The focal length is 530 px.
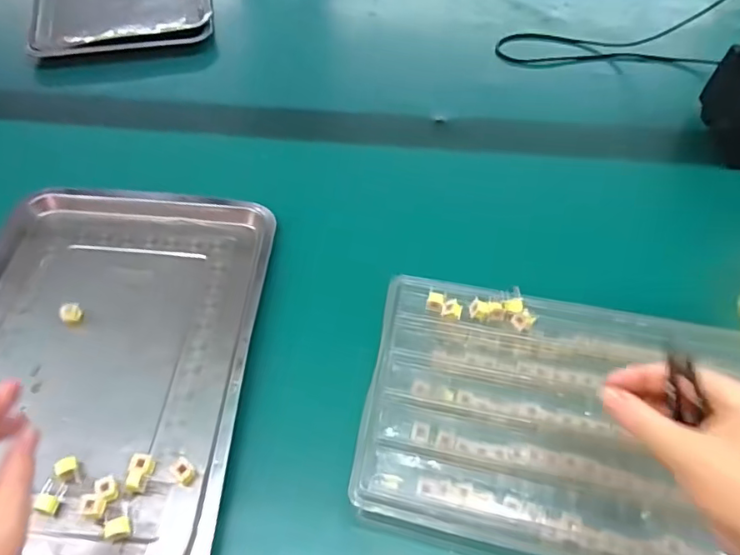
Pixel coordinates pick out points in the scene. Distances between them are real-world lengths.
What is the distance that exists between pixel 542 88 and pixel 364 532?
0.80 meters

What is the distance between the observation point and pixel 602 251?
96.3 centimetres

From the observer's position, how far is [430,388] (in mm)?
470

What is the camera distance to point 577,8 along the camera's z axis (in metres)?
0.90

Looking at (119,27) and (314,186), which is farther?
(314,186)

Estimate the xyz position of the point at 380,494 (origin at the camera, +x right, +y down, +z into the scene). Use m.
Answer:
(0.006, 0.155, 0.388)

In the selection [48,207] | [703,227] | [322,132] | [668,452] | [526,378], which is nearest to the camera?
[668,452]

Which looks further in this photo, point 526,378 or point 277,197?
point 277,197

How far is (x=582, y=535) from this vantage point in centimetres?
39.7

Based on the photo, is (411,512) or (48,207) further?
(48,207)

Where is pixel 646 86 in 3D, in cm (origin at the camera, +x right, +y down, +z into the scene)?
(43.4, -30.4, 87.6)

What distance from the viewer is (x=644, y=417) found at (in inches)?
13.31

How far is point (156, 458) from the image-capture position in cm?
42.1

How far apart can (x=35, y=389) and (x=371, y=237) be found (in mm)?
681

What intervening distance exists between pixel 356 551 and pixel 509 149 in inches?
30.45

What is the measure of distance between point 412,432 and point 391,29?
73.2cm

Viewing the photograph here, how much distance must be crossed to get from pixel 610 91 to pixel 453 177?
11.41 inches

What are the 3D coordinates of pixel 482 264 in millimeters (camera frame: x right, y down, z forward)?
(212, -26, 1039)

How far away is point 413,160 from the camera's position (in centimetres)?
101.3

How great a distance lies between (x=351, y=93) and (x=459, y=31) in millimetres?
212

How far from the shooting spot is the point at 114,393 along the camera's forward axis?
0.46 meters

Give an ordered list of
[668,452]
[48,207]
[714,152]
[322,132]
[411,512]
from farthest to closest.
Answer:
[322,132]
[714,152]
[48,207]
[411,512]
[668,452]

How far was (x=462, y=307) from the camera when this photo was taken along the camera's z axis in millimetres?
481
